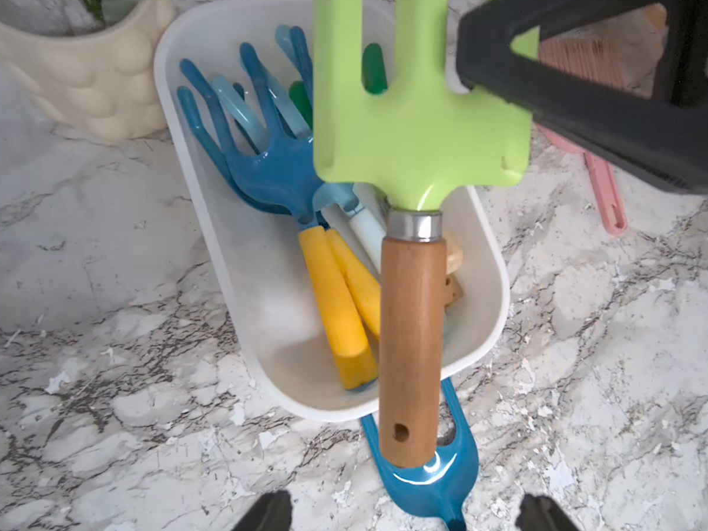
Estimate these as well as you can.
Input: Less than 40 centimeters between the lens and the box at (497,296)? (Y/N)
Output: Y
Input: Of the two, the point at (208,223) and the point at (238,90), which is closest to the camera?
Output: the point at (208,223)
Input: how far is the point at (297,420) from the box at (497,296) in real life
Output: around 15.2 centimeters
Input: Distance from the point at (299,127) to the point at (56,380)?
Output: around 20.2 centimeters
Input: Can you measure the point at (111,383) to the point at (208,223)?
Output: around 11.6 centimeters
Input: What's the distance to the point at (145,372) from the camera position?
Output: around 25.8 centimeters
Input: What's the distance from my viewpoint to the point at (299,127)?
Output: around 27.2 centimeters
Input: Find out if the point at (297,420) is farther than 60 centimeters from the camera
(Y/N)
Output: N
